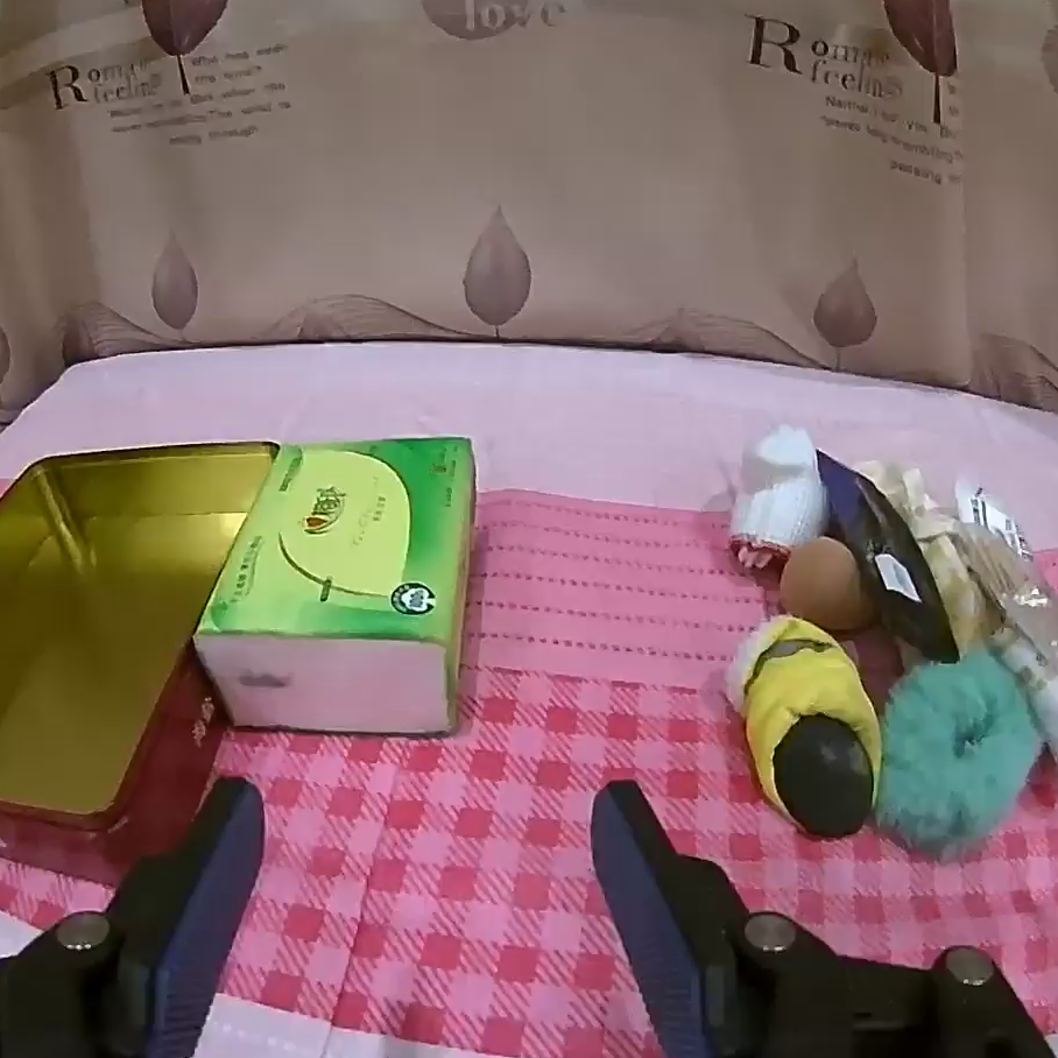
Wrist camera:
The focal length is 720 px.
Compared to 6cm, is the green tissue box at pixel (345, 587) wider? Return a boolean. True
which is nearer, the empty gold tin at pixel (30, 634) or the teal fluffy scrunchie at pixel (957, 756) The teal fluffy scrunchie, it seems.
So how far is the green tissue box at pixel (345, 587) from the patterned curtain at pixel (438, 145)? approx 15.7in
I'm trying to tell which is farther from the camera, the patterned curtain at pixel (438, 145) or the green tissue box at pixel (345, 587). The patterned curtain is the farther one.
